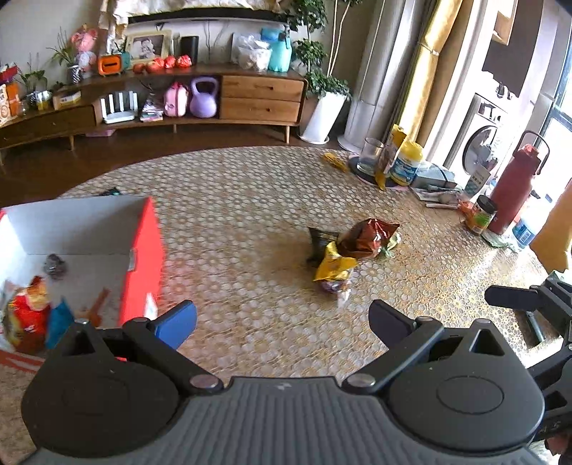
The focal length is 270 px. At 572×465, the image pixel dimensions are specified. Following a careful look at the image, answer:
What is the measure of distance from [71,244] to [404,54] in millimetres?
1828

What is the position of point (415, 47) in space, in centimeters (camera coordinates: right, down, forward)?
(81.9, -119.3, 119.6)

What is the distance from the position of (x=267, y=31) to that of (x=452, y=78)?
3.948 feet

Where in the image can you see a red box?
(142, 258)

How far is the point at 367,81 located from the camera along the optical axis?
1.471 meters

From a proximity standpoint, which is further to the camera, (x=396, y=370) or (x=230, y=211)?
(x=230, y=211)

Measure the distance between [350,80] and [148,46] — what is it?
4.662 feet

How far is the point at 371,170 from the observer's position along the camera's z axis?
2.052ft

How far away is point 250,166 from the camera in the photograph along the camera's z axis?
57.0 centimetres

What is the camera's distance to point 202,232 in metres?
0.413

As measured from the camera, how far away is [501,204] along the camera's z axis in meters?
0.528

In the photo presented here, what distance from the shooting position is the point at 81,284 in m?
0.299

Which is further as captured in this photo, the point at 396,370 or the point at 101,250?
the point at 101,250

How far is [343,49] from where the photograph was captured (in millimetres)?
1429

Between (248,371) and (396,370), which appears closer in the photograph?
(396,370)

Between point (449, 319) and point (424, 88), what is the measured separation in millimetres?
1564

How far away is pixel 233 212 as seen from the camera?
457 millimetres

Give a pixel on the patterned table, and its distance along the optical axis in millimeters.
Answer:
(232,200), 480 millimeters

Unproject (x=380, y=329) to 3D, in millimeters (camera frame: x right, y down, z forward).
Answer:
(47, 44, 119)
